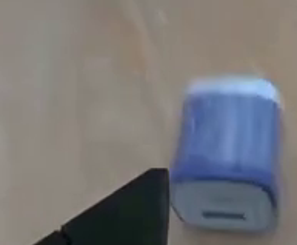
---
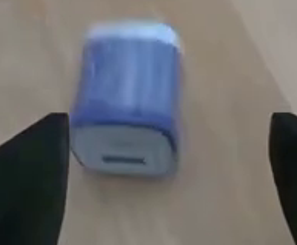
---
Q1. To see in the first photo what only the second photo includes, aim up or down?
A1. down

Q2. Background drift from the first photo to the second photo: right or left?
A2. left

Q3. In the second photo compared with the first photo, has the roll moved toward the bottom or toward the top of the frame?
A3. toward the top

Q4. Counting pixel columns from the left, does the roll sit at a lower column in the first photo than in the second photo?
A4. no

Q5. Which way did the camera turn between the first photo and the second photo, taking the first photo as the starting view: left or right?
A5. right

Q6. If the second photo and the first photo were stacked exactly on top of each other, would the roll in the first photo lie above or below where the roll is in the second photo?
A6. below

